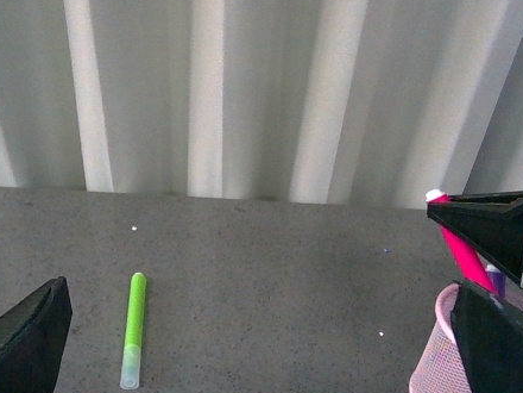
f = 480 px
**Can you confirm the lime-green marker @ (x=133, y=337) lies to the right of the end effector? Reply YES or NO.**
NO

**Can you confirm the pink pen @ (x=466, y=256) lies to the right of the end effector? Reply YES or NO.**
YES

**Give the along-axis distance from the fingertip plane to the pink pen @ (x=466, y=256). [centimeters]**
17.8

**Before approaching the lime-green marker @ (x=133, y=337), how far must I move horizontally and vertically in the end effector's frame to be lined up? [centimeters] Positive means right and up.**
(-8.2, -25.7)

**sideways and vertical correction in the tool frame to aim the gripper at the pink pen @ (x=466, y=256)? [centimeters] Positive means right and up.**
(16.1, -12.3)

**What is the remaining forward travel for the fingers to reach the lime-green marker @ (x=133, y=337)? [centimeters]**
23.5

